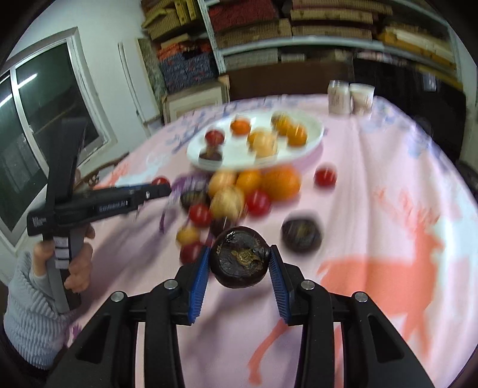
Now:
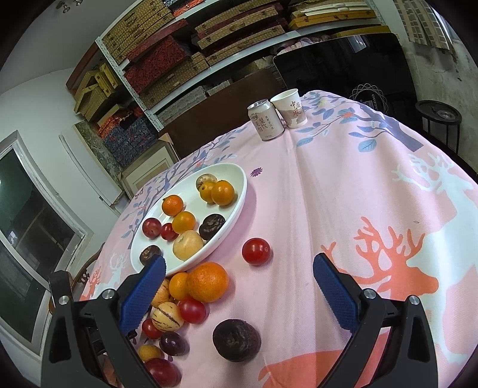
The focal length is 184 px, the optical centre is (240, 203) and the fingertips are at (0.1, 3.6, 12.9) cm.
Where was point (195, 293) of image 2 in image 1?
[270, 186]
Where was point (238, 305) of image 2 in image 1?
[301, 211]
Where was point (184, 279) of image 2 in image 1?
[256, 176]
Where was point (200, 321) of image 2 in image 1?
[261, 215]
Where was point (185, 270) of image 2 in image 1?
[257, 171]
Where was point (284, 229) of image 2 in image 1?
[347, 173]
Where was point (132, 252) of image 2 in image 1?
[190, 150]
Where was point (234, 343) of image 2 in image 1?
[306, 231]
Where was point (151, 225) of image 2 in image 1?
[215, 135]
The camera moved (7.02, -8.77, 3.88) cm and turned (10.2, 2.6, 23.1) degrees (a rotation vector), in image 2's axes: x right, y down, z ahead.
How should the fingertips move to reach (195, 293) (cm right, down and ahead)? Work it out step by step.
Same point in image 1: (270, 186)
Lens distortion: too large to triangulate
Depth by eye ≈ 16.5 cm
Right of the camera ≈ -4.5 cm
Down from the camera ≈ 8.9 cm
From the fingertips = (right, down, depth) − fingertips = (-4.5, 8.9, 16.5) − (0.1, 3.6, 12.9) = (-4.6, 5.3, 3.6) cm
Would the fingertips close on that exact spot? no
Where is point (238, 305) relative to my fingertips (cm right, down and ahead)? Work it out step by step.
Same point in image 1: (301, 211)
Lens distortion: too large to triangulate
Depth by eye ≈ 16.9 cm
Right of the camera ≈ -0.2 cm
Down from the camera ≈ 10.5 cm
From the fingertips = (right, down, depth) − fingertips = (-0.2, 10.5, 16.9) − (0.1, 3.6, 12.9) = (-0.3, 6.9, 4.0) cm
Would the fingertips close on that exact spot? no
